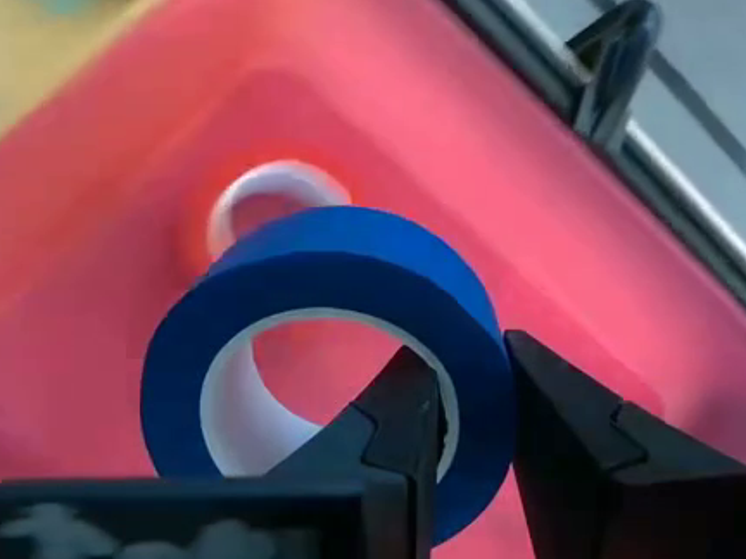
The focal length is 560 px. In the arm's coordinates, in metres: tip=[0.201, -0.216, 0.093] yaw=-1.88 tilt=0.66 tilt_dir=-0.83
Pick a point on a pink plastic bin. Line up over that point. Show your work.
Pink plastic bin: at (603, 254)
Where the gripper would land: (347, 373)
Offset right in the image ≈ 0.117 m
Offset up in the image ≈ 0.055 m
Image right, in the arm's axes = (cos(yaw), sin(yaw)) = (cos(-1.88), sin(-1.88)) = (-0.304, -0.953)
Image up, in the arm's axes = (-sin(yaw), cos(yaw)) = (0.953, -0.304)
Move = offset right × image right + offset up × image up = 0.117 × (-0.304, -0.953) + 0.055 × (0.953, -0.304) = (0.017, -0.128) m
Goal = tip + move = (0.201, -0.216) + (0.017, -0.128) = (0.218, -0.344) m
Length of the move = √(0.017² + (-0.128)²) = 0.129 m
Lined up to begin with (within 0.02 m)? 0.129 ≥ 0.02, so no
